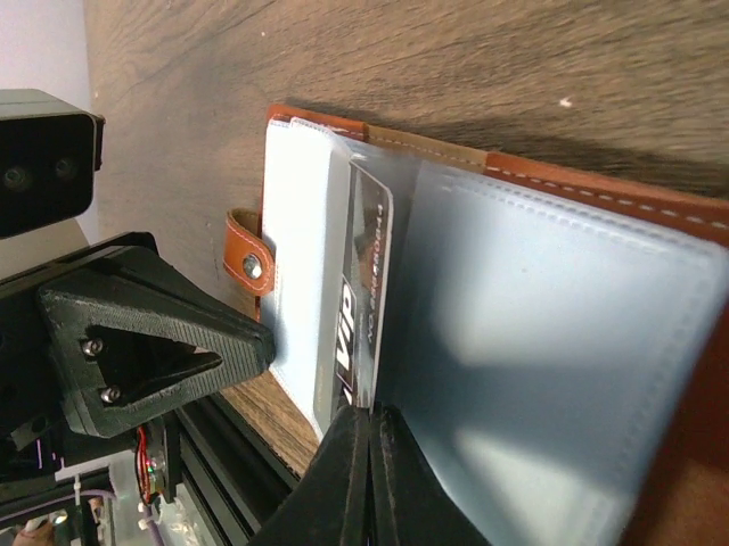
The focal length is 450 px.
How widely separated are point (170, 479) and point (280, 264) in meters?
0.25

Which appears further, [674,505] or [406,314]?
[406,314]

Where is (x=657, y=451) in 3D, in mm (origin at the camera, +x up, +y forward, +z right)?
(-26, 63, 42)

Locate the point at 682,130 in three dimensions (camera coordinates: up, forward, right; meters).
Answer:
(0.021, 0.065, 0.047)

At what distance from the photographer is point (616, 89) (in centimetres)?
7.2

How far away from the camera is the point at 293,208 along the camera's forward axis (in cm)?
13.7

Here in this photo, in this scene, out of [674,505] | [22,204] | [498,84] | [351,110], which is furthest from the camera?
[22,204]

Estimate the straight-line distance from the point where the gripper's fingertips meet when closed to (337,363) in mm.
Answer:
30

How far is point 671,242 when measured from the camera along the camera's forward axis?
5.7cm

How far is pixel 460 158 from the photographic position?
9.0cm

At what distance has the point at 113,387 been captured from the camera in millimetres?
169

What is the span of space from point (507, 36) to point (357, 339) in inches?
2.81

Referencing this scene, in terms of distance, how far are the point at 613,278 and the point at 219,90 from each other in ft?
0.64

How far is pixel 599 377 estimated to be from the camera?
0.215 feet

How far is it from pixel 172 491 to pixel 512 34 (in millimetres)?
356

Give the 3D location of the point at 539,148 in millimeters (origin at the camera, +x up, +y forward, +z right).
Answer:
(23, 83, 33)

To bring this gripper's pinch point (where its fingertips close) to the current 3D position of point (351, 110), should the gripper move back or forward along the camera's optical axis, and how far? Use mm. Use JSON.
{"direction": "forward", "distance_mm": 33}

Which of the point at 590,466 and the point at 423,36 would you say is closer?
the point at 590,466

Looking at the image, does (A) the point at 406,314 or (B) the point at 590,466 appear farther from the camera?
(A) the point at 406,314

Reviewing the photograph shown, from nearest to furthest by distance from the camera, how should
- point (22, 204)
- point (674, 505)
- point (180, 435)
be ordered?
1. point (674, 505)
2. point (22, 204)
3. point (180, 435)

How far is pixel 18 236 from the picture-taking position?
0.559ft

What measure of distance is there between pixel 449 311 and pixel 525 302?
18 mm

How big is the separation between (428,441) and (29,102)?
0.17m

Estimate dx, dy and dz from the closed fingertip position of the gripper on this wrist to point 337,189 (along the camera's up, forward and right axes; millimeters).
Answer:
(56, 19, -8)

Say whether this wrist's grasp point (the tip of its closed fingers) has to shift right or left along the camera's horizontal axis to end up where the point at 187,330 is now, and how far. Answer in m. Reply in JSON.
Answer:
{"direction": "left", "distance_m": 0.064}

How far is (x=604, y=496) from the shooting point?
6.7 cm

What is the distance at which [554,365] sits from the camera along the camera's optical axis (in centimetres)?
7.1
